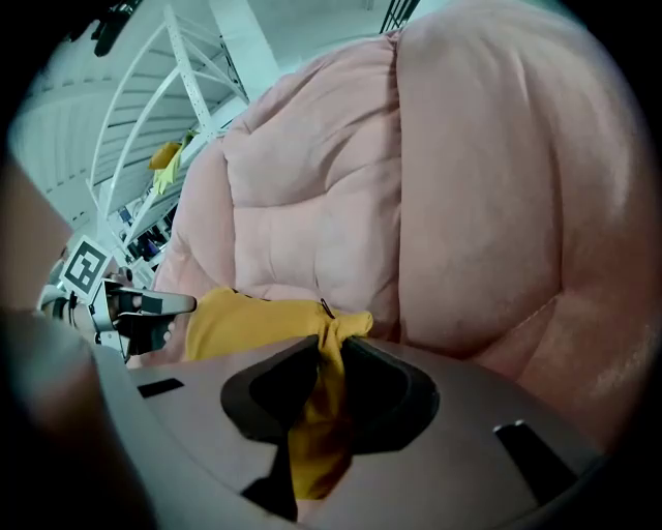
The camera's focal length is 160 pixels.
Going by depth from the camera, is the spot at 340,281 the nearer one relative to the spot at 226,259? True or false?
true
Going by depth from the camera, is the spot at 331,282 the nearer one relative to the spot at 366,207? True or false?
false
Going by depth from the camera, is the spot at 323,242 the nearer one relative to the spot at 206,199? True or false?
true
What distance is the spot at 249,276 from the camera at? Roughly is fine.
approximately 0.29 meters
Find the real distance, not the image one, between the spot at 249,276 and the spot at 206,199. Roughly is fine.
approximately 0.21 meters
